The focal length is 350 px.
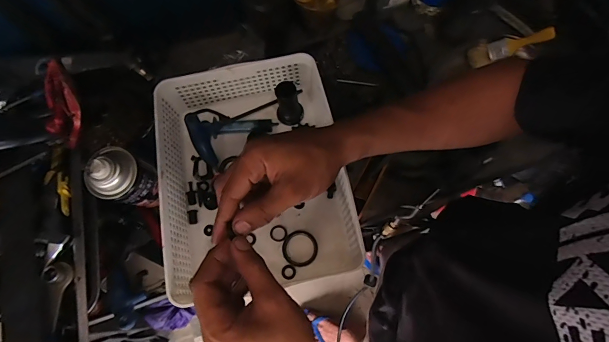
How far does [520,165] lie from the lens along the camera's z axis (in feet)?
1.88

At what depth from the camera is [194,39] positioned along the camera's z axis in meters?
0.66

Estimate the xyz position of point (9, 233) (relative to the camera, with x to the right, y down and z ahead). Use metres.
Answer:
(-0.375, 0.079, 0.449)

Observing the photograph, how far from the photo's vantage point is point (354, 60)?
0.64m

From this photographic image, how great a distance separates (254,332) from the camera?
0.888 feet

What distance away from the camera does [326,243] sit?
51.8cm

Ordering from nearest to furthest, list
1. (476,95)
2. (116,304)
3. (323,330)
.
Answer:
(476,95) → (116,304) → (323,330)

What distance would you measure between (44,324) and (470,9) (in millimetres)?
737

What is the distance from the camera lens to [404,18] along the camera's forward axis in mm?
673

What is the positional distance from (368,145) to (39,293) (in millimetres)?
419

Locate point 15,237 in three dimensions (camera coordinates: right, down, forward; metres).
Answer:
(-0.365, 0.084, 0.447)

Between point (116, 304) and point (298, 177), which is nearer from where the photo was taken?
point (298, 177)

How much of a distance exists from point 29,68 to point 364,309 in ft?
3.96

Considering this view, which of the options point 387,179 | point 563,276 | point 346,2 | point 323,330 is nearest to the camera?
point 563,276

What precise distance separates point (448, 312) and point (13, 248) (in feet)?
1.68

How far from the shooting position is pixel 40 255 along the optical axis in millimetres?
443

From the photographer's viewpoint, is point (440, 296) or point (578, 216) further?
point (440, 296)

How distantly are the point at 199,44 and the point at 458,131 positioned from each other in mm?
498

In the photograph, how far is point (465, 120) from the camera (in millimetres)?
371

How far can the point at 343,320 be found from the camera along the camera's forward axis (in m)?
1.26

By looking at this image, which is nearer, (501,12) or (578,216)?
(578,216)

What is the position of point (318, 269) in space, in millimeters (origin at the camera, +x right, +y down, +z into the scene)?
(19, 140, 501)

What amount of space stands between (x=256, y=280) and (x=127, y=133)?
0.32 m
